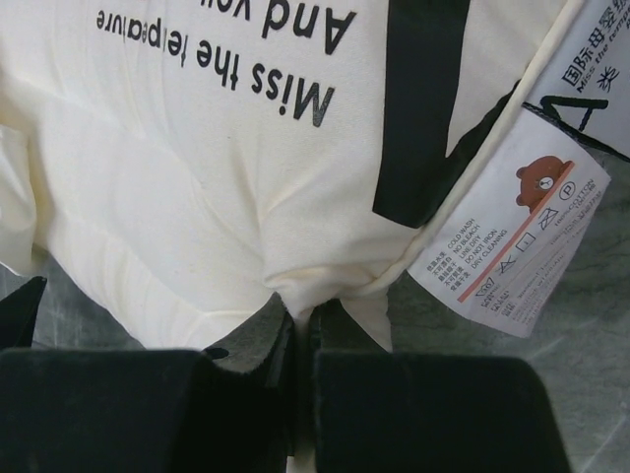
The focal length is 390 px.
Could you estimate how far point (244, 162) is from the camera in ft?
0.432

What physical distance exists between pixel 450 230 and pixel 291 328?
0.175 feet

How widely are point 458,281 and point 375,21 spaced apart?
75 mm

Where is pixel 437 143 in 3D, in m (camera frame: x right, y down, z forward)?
(0.030, -0.024, 0.102)

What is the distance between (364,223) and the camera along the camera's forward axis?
0.108m

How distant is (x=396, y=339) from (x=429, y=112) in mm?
151

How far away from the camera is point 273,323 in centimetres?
9.4

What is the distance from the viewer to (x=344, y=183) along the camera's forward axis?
106 mm

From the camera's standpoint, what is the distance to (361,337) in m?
0.085

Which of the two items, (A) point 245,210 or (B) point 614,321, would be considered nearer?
(A) point 245,210

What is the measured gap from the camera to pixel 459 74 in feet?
0.320

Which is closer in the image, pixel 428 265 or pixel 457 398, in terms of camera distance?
pixel 457 398

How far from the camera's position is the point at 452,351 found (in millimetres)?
203

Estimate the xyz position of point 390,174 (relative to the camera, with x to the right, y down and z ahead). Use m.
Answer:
(0.018, -0.016, 0.104)

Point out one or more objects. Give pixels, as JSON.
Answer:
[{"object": "pillow", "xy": [176, 197]}]

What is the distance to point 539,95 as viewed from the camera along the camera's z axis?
100 mm

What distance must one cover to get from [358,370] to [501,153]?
3.50 inches
